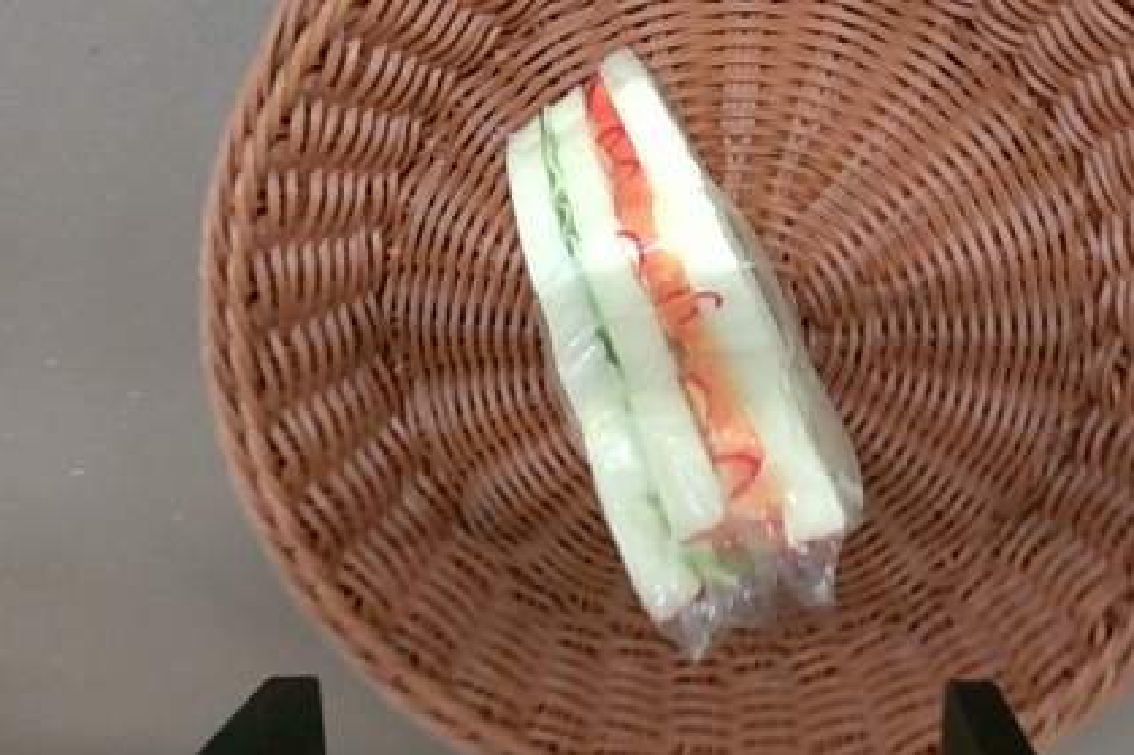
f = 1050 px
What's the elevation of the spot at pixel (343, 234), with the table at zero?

2.6 centimetres.

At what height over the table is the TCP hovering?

18.2 centimetres.

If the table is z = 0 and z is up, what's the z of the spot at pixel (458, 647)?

3.8 centimetres.

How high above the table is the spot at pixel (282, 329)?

4.4 centimetres.

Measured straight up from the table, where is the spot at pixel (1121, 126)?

3.2 centimetres.

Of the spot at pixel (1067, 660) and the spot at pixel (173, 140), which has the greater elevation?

The spot at pixel (1067, 660).

